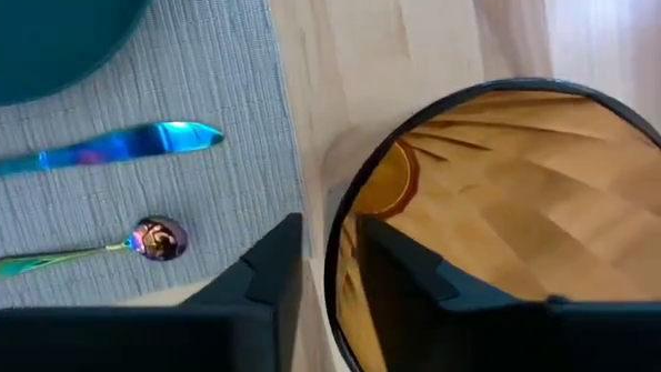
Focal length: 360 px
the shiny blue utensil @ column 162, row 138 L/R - left
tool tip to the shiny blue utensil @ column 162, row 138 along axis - 0.125 m
